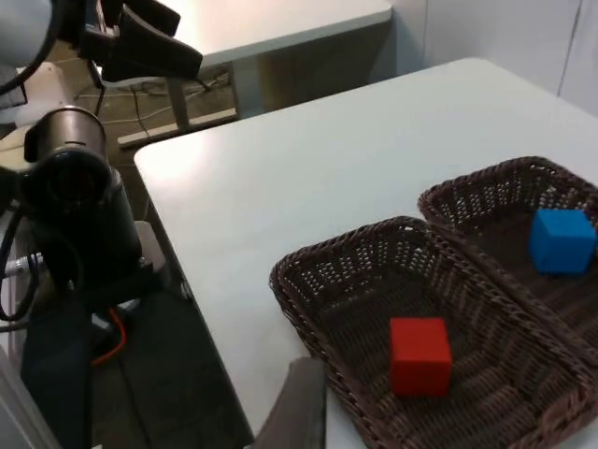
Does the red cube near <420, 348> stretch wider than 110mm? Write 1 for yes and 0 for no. 0
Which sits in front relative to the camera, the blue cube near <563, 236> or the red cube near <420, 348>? the red cube
